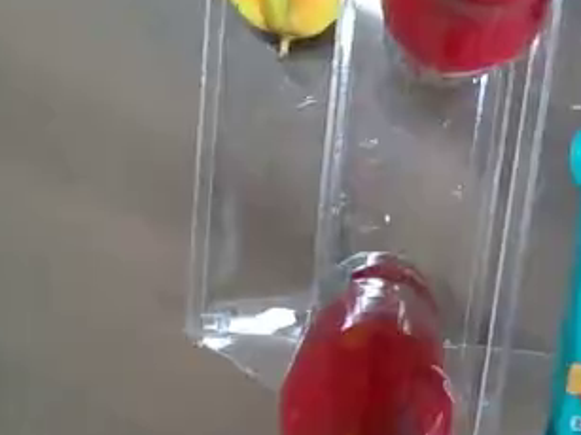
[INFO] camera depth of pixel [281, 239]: 42 centimetres.
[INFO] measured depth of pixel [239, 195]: 42 centimetres.
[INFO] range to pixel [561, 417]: 23 centimetres.
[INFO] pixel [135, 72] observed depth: 42 centimetres.
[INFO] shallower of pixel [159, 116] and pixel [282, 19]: Pixel [282, 19].
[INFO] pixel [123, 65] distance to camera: 42 centimetres.
